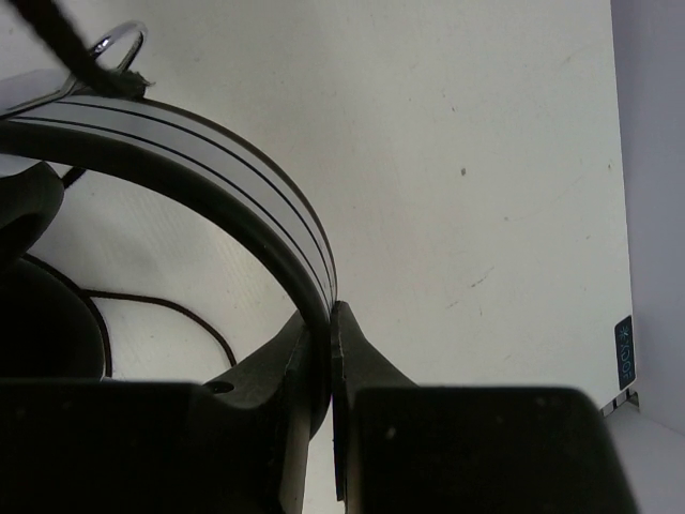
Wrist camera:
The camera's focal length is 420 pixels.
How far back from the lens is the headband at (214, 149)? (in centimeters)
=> 10.6 centimeters.
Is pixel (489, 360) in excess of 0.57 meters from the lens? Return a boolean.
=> False
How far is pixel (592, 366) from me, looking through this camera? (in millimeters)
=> 534 millimeters.
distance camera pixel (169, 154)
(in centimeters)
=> 9.5 centimeters.
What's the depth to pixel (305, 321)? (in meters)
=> 0.113 meters.
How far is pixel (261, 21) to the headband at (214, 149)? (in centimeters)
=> 22.7 centimeters.
